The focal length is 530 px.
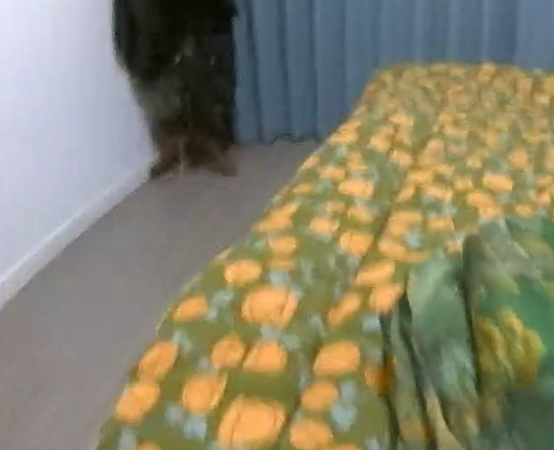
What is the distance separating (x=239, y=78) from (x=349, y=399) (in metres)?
2.371

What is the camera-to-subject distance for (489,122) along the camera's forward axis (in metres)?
0.937

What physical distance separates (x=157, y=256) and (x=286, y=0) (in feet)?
4.290

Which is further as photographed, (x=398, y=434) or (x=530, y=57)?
(x=530, y=57)

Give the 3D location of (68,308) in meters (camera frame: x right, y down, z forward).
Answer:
(-0.662, 0.224, 1.561)

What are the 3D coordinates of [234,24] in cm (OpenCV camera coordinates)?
(-24.7, -95.0, 240.5)

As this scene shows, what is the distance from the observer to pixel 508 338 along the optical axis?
204 millimetres

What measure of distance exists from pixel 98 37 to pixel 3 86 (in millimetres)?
537

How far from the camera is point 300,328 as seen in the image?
425 millimetres

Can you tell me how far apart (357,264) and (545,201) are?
0.288 m

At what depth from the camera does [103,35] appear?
2.088m

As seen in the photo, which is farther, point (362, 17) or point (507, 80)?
point (362, 17)

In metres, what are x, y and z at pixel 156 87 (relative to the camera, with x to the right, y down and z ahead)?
(-0.537, -0.599, 2.212)

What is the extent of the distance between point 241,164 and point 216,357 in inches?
83.01

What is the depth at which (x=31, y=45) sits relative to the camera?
173.3 cm

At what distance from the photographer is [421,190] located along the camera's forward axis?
0.667m

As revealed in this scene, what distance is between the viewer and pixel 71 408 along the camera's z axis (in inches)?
45.22

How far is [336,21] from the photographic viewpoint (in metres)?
2.267

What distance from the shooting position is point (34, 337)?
4.757ft

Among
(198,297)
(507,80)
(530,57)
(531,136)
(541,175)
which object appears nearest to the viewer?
(198,297)

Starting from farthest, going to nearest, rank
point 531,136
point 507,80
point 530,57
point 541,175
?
point 530,57 > point 507,80 > point 531,136 > point 541,175

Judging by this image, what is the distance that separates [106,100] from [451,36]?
1.474 m

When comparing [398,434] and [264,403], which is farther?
[264,403]
